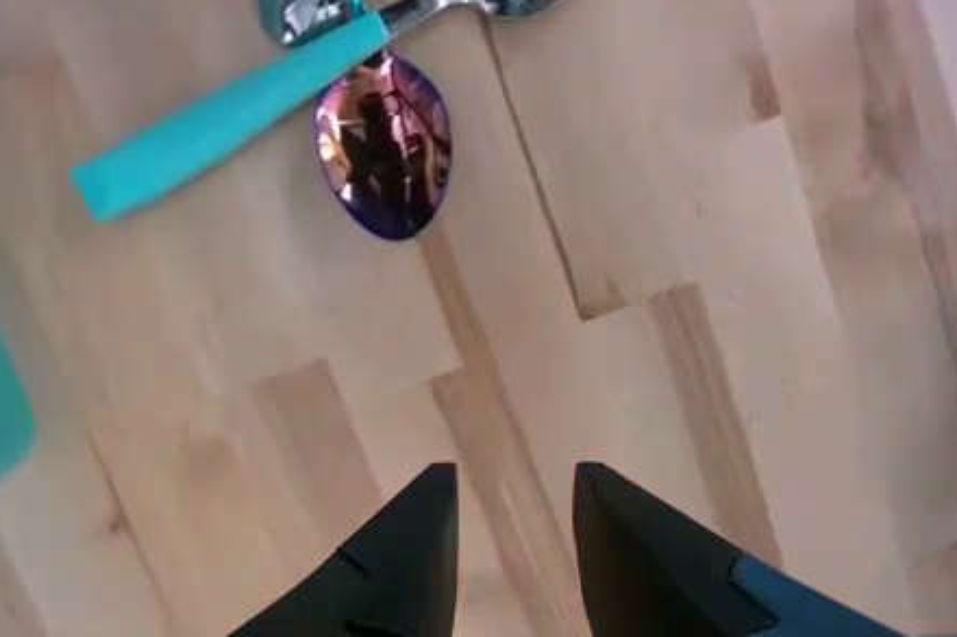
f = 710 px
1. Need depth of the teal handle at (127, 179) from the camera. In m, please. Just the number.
0.223
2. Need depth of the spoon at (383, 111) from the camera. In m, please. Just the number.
0.215
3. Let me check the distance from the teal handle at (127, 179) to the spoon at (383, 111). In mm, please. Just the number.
84
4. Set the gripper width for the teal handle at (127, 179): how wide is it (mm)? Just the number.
18
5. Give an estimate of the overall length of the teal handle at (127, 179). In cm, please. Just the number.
11.0
